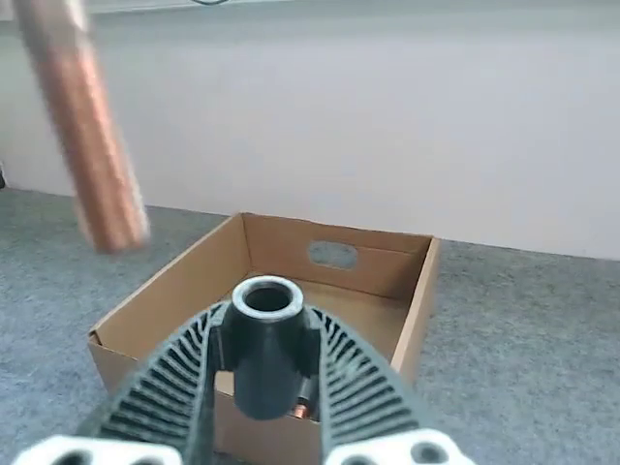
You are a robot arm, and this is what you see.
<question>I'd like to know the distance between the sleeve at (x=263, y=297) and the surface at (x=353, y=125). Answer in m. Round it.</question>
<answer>0.34 metres</answer>
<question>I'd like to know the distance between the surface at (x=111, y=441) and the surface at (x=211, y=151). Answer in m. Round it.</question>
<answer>0.46 metres</answer>
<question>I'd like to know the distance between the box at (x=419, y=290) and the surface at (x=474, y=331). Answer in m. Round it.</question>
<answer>0.09 metres</answer>
